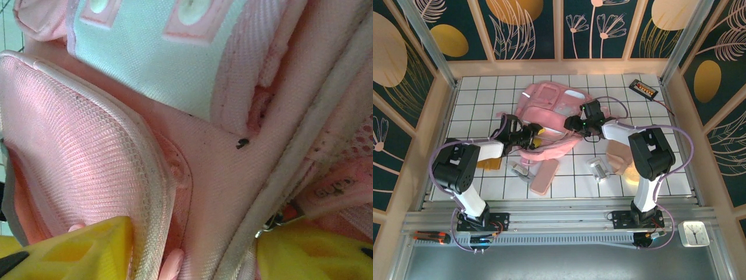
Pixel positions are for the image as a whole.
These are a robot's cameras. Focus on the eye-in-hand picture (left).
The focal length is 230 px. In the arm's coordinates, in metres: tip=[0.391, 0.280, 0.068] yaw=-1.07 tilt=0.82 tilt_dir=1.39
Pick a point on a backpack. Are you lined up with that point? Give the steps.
Backpack: pixel (192, 175)
Where the gripper would land, going straight down: (191, 227)
Error right in the picture ≈ 0.005 m
Error up in the picture ≈ 0.021 m
Picture right, in the arm's axes = (cos(yaw), sin(yaw)) = (cos(-1.07), sin(-1.07)) = (0.480, -0.877)
Picture up, in the arm's axes = (-sin(yaw), cos(yaw)) = (0.877, 0.480)
Move = error right × picture right + error up × picture up = 0.005 × (0.480, -0.877) + 0.021 × (0.877, 0.480) = (0.021, 0.006) m
Goal = tip + move = (0.391, 0.280) + (0.021, 0.006) = (0.412, 0.286) m
Distance to move = √(0.021² + 0.006²) = 0.022 m
Lined up (within 0.02 m)? 0.022 ≥ 0.02, so no
